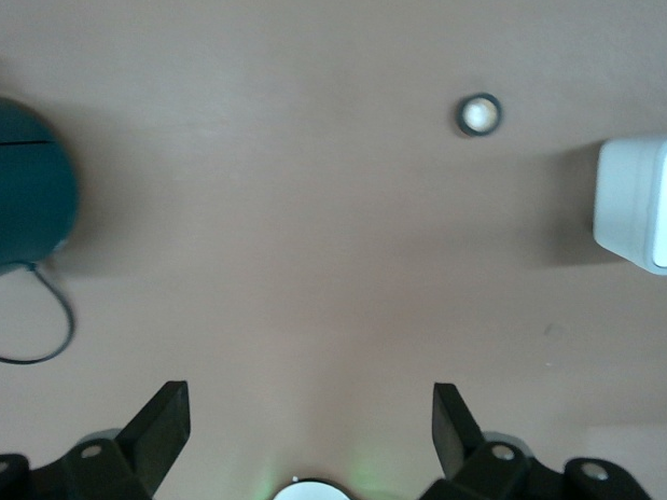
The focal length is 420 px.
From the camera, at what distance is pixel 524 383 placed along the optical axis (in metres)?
0.63

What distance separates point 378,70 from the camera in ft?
1.70

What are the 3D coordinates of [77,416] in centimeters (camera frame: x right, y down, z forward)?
(-42.9, 27.8, 69.4)

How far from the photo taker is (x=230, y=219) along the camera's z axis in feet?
1.91

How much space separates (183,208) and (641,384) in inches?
28.38

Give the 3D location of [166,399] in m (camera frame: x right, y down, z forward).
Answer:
(-0.054, 0.048, 0.135)

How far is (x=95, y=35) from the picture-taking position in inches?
20.77

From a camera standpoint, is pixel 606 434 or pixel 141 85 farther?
pixel 606 434

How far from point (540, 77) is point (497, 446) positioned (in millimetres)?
525

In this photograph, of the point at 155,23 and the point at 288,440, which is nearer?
the point at 155,23

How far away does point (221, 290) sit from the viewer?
0.61 meters

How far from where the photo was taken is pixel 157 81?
0.54m

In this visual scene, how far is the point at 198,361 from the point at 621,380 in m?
0.64

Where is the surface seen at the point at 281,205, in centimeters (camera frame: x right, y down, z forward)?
(-7.1, -6.1, 57.3)

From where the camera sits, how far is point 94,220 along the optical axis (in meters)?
0.60

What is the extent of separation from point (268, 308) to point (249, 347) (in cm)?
7.3

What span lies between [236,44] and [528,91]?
1.209 feet

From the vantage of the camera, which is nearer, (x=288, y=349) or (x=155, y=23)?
(x=155, y=23)

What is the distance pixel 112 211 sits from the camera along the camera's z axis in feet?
1.94

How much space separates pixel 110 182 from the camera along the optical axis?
1.901 feet

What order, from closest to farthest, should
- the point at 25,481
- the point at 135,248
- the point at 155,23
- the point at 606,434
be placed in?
1. the point at 25,481
2. the point at 155,23
3. the point at 135,248
4. the point at 606,434

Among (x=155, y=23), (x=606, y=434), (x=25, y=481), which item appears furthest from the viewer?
(x=606, y=434)

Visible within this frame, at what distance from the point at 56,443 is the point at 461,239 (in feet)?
2.46
